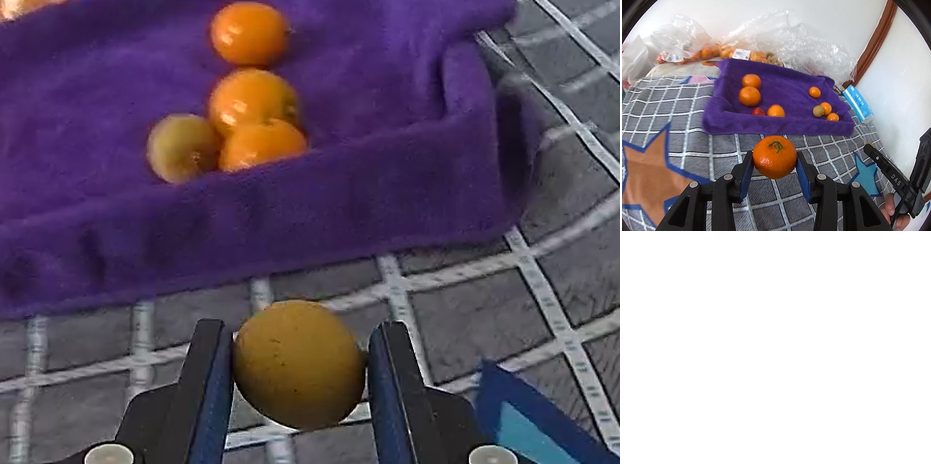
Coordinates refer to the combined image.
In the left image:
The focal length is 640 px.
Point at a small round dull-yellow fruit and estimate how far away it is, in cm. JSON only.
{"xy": [299, 377], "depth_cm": 11.0}
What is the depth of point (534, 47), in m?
0.276
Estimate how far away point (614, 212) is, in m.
0.183
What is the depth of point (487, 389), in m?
0.160
